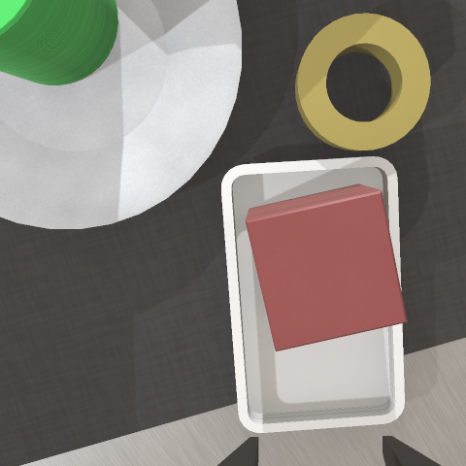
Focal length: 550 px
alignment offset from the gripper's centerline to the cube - right 0.6 cm and up 3.5 cm
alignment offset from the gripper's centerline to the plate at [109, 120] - left 8.6 cm and up 9.2 cm
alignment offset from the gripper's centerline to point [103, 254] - left 9.2 cm and up 3.1 cm
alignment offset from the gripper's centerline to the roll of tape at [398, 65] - right 3.9 cm and up 11.3 cm
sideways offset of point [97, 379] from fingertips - left 9.8 cm
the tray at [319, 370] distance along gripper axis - 11.8 cm
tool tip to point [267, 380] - 12.2 cm
